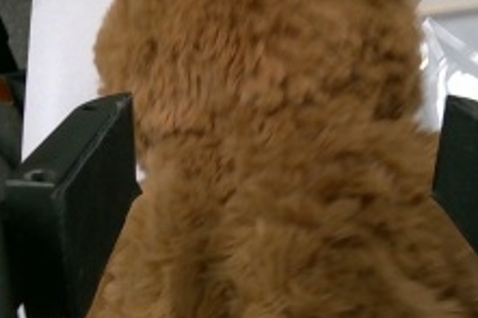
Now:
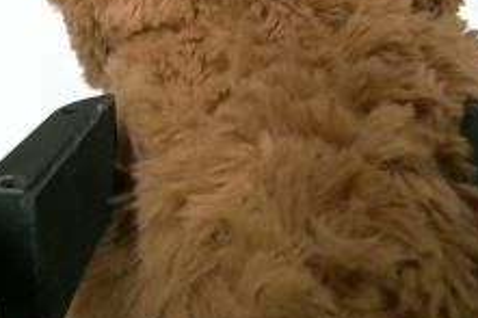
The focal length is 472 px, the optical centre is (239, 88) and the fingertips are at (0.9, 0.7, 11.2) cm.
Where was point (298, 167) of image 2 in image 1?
[279, 245]
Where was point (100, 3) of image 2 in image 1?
[142, 110]
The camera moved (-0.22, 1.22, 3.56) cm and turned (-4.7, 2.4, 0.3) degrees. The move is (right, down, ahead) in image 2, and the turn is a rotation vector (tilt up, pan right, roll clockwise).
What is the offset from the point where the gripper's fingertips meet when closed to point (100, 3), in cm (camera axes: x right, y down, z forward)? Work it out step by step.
Same point in image 1: (142, 110)
Lens distortion: small
Without the rotation = (142, 110) rotated by (4.7, -2.4, -0.3) degrees = (121, 72)
Disparity in y = 72 - 3 = 69 px
Pixels from centre = 72 - 88 = -16 px
Depth = (focal length × move down - pixels from centre × move ahead) / disparity = (472 × 1.22 - (-16) × 3.56) / 69 = (575.84 - (-56.96)) / 69 = 632.8 / 69 = 9.2 cm
Right of the camera = (x - centre x) × depth / focal length = (100 - 239) × 9.2 / 472 = -2.7 cm
Down from the camera = (y - centre y) × depth / focal length = (3 - 88) × 9.2 / 472 = -1.7 cm
Offset = (right, down, depth) - fingertips = (-2.7, -1.7, 9.2) - (0.9, 0.7, 11.2) = (-3.6, -2.4, -2.0) cm
Between the fingers? no
